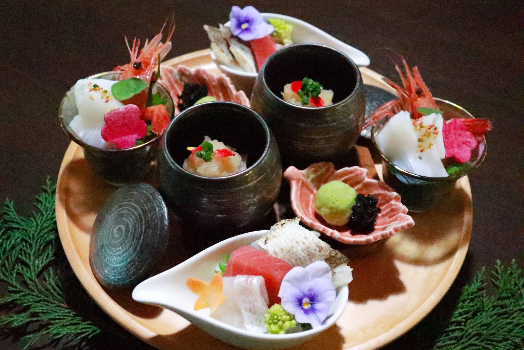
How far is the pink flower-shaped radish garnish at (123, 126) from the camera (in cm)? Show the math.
Opposite edges: (101, 129), (147, 129)
Actual span ≈ 3.3 cm
Span in pixels = 147 − 101 = 46 px
Focal length ≈ 640 px
Distance = focal length × actual span ÷ span in pixels = 640 × 3.3 ÷ 46 = 45.9 cm
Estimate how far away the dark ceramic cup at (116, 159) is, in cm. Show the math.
Opposite edges: (58, 116), (173, 116)
Actual span ≈ 8.5 cm
Span in pixels = 173 − 58 = 115 px
Distance = focal length × actual span ÷ span in pixels = 640 × 8.5 ÷ 115 = 47.3 cm
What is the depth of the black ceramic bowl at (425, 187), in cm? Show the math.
Opposite edges: (382, 173), (472, 115)
Actual span ≈ 7.8 cm
Span in pixels = √((472 − 382)² + (173 − 115)²) = 107 px
Distance = focal length × actual span ÷ span in pixels = 640 × 7.8 ÷ 107 = 46.7 cm
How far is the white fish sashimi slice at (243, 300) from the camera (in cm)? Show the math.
Opposite edges: (213, 312), (267, 311)
Actual span ≈ 3.3 cm
Span in pixels = √((267 − 213)² + (312 − 311)²) = 54 px
Distance = focal length × actual span ÷ span in pixels = 640 × 3.3 ÷ 54 = 39.1 cm
